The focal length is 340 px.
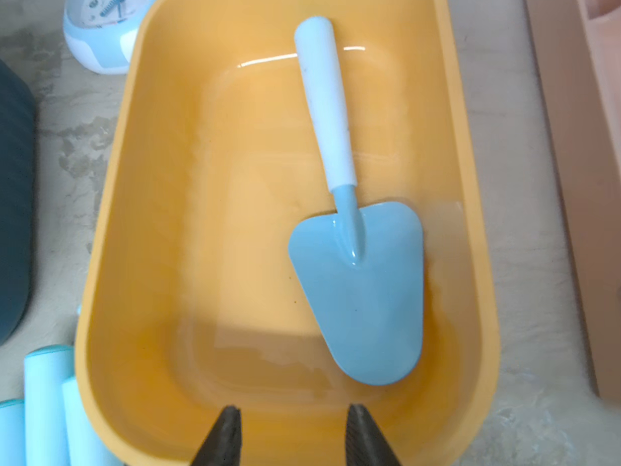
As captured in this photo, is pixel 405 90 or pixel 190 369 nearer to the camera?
pixel 190 369

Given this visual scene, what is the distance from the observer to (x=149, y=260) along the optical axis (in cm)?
18.0

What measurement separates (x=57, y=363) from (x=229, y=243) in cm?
11.4

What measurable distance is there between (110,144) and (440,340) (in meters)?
0.26

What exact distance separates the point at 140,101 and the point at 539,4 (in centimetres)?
24.0

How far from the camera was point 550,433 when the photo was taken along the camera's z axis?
162 millimetres

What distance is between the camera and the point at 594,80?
16.4cm

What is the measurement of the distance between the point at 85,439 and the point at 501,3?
1.168ft

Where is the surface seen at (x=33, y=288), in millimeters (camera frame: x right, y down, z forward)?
(-195, 37, 227)

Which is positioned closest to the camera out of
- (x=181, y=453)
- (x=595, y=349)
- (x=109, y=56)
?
(x=181, y=453)

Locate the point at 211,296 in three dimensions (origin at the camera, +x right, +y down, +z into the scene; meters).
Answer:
(-0.060, 0.036, 0.200)

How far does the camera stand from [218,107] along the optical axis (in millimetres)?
237

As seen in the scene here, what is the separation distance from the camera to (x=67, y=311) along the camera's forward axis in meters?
0.22

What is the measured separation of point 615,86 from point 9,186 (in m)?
0.36

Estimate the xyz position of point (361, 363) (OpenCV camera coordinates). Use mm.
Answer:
(24, 58, 163)

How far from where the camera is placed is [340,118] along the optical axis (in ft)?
0.68

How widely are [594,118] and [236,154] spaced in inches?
7.51

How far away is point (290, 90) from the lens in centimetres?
24.0

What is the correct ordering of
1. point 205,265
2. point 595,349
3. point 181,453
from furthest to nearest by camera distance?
point 205,265, point 595,349, point 181,453

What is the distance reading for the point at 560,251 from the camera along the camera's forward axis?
18.7cm

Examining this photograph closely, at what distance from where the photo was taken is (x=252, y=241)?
0.21 meters

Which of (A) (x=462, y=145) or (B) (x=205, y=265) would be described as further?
(B) (x=205, y=265)

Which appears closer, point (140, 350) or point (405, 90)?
point (140, 350)
